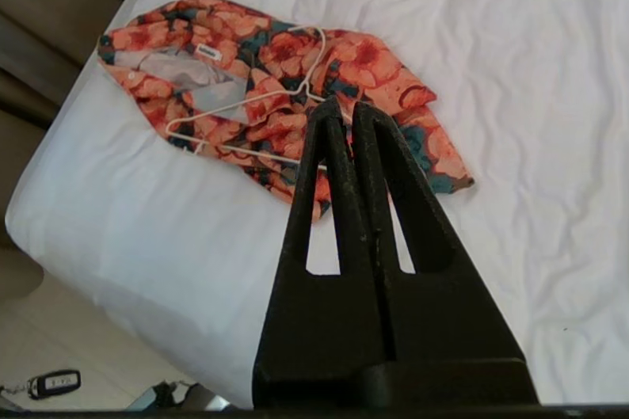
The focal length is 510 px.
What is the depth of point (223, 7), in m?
0.854
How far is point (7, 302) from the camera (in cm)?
164.1
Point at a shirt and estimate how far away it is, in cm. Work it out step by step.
Location: (276, 88)
Edges: (267, 190), (307, 26)
Span in pixels = √((307 - 267)² + (190 - 26)²) = 169 px
Real span ≈ 27.8 cm
Depth = focal length × real span / span in pixels = 510 × 27.8 / 169 = 83.9 cm
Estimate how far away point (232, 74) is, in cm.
82.5
